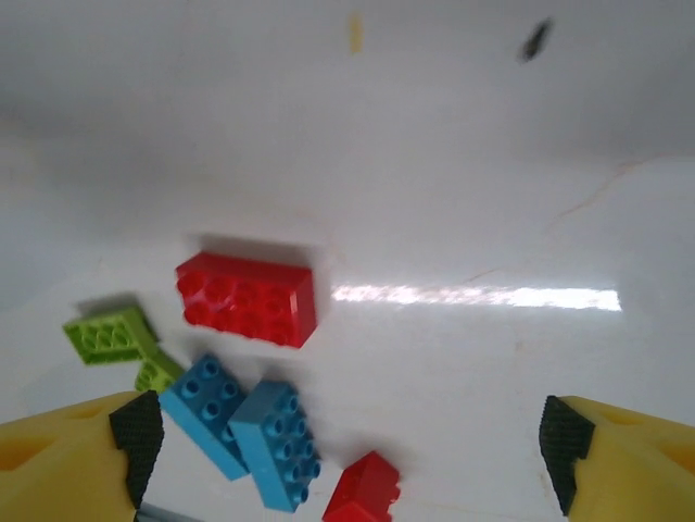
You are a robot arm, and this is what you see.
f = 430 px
Please tell me how long the red brick is. Use a full sentence.
=> The length of the red brick is about 0.067 m.
Any idea how wide the red brick is? Use a full sentence.
=> The width across the red brick works out to 0.035 m.
Could you estimate how far the red brick is from the camera? Use a full sentence.
=> The estimated depth of the red brick from the camera is 0.188 m.
